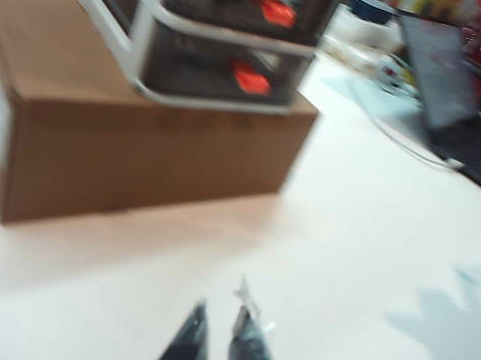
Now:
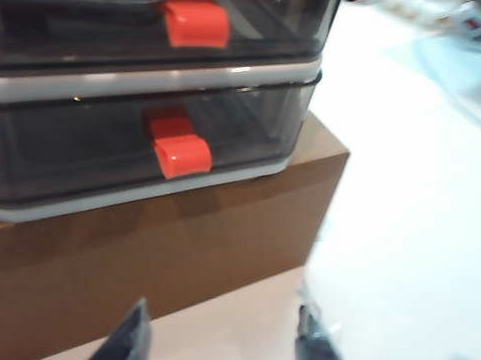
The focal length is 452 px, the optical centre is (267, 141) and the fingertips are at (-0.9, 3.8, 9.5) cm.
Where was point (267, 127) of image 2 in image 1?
[286, 82]
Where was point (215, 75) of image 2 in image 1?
[272, 43]
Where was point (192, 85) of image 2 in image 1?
[261, 45]
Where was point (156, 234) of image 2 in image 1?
[218, 136]
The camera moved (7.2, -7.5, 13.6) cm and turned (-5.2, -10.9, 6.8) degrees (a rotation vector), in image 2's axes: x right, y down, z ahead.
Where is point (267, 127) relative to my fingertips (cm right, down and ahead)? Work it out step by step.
In image 1: (286, 82)
Lens distortion: small
With the camera's turn undone = (286, 82) rotated by (5.2, 10.9, -6.8) degrees = (365, 30)
Shift in x = 365 - 267 = 98 px
Pixels from centre = 365 - 267 = 98 px
Depth = (focal length * move right - pixels from centre * move ahead) / shift = (452 * 7.2 - 98 * 13.6) / 98 = (3254.4 - 1332.8) / 98 = 1921.6 / 98 = 19.6 cm
Right of the camera = (x - centre x) * depth / focal length = (267 - 267) * 19.6 / 452 = 0.0 cm
Down from the camera = (y - centre y) * depth / focal length = (127 - 141) * 19.6 / 452 = -0.6 cm
Offset = (right, down, depth) - fingertips = (0.0, -0.6, 19.6) - (-0.9, 3.8, 9.5) = (0.9, -4.4, 10.1) cm
Is that point where the fingertips would close? no
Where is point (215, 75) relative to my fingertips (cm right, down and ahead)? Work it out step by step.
In image 1: (272, 43)
Lens distortion: small
With the camera's turn undone = (272, 43) rotated by (5.2, 10.9, -6.8) degrees = (345, -8)
Shift in x = 345 - 215 = 130 px
Pixels from centre = 345 - 267 = 78 px
Depth = (focal length * move right - pixels from centre * move ahead) / shift = (452 * 7.2 - 78 * 13.6) / 130 = (3254.4 - 1060.8) / 130 = 2193.6 / 130 = 16.9 cm
Right of the camera = (x - centre x) * depth / focal length = (215 - 267) * 16.9 / 452 = -1.9 cm
Down from the camera = (y - centre y) * depth / focal length = (75 - 141) * 16.9 / 452 = -2.5 cm
Offset = (right, down, depth) - fingertips = (-1.9, -2.5, 16.9) - (-0.9, 3.8, 9.5) = (-1.0, -6.3, 7.4) cm
Is that point where the fingertips would close? no
